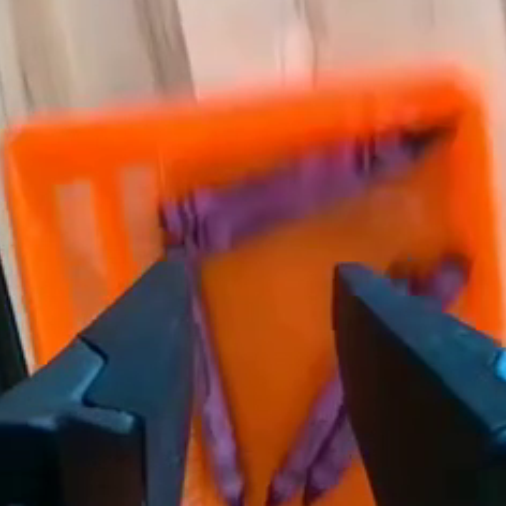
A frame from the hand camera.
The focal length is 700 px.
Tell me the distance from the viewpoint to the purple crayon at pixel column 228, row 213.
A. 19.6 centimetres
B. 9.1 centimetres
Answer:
A
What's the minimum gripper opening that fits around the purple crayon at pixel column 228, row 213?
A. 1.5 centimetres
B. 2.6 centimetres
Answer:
A
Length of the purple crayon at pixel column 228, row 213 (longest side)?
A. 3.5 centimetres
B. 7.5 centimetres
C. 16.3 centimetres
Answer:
B
